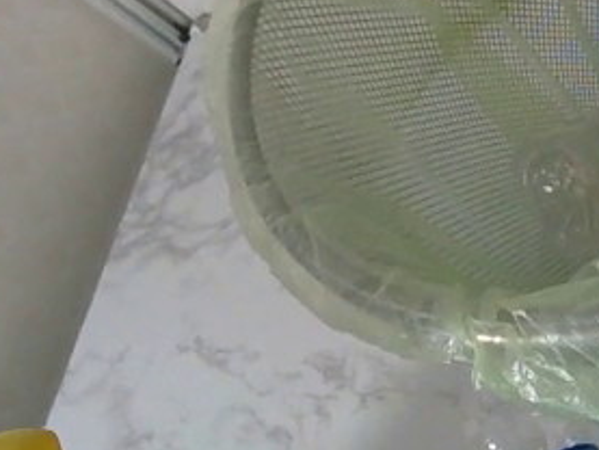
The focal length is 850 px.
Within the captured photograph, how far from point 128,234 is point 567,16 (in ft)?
1.738

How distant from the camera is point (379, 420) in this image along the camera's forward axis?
0.536 meters

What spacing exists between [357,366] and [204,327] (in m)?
0.167

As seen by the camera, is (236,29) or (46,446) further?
(236,29)

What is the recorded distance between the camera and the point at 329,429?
0.560 m

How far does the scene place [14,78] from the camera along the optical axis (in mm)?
852

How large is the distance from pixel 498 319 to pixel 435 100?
0.196 meters

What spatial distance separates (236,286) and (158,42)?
1.265 feet

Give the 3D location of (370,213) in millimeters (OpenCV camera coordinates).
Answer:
(22, -4, 262)

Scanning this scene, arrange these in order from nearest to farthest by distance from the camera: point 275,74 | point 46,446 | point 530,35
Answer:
point 46,446 < point 275,74 < point 530,35

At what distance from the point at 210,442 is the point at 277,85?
0.405 meters

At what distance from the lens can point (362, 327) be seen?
7.72 inches

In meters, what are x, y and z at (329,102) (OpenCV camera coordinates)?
(0.011, -0.043, 0.297)

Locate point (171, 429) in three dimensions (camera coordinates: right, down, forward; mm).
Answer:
(-92, 150, 665)

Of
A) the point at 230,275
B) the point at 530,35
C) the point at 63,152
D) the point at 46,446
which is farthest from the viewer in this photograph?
the point at 63,152

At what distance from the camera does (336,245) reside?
214mm

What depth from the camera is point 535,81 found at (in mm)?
387

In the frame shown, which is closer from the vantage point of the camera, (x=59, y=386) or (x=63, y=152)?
(x=59, y=386)

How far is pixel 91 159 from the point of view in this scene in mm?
907

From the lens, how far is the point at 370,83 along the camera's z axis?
0.319m

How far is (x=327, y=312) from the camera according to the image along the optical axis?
207 millimetres

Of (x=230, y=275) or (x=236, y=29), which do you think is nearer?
(x=236, y=29)

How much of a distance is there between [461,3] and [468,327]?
216mm
